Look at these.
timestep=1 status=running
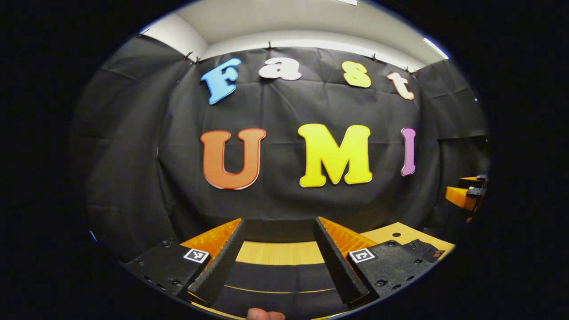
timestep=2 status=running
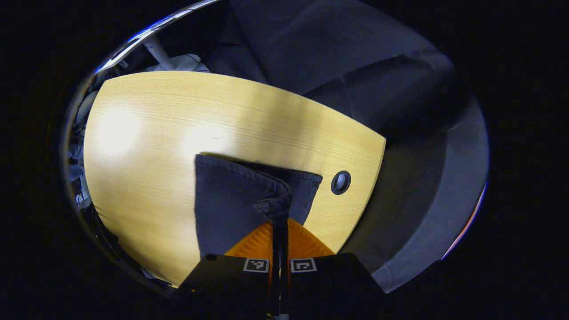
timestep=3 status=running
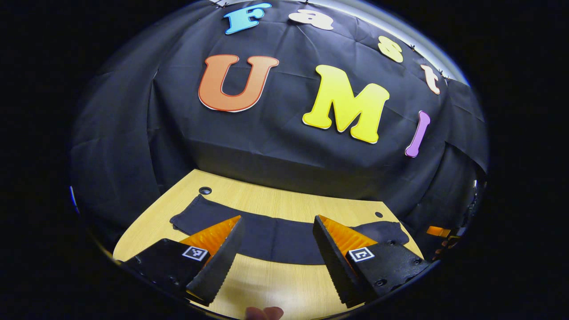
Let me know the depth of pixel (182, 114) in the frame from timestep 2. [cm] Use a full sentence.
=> Measured from the camera, pixel (182, 114) in the frame from timestep 2 is 16.8 centimeters away.
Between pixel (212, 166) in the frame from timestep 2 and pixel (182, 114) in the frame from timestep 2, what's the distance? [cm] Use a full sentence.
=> Measured point to point, pixel (212, 166) in the frame from timestep 2 and pixel (182, 114) in the frame from timestep 2 are 10.9 centimeters apart.
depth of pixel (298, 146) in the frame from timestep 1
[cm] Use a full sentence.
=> Seen from the camera, pixel (298, 146) in the frame from timestep 1 lies at a depth of 56.5 centimeters.
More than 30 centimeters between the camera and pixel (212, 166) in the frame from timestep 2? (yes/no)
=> No.
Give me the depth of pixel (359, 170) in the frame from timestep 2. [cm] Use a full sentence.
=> The range from the camera to pixel (359, 170) in the frame from timestep 2 is 30.0 centimeters.
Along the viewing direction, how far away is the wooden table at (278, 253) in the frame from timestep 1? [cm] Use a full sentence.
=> From the lens, the wooden table at (278, 253) in the frame from timestep 1 is about 48.3 centimeters away.
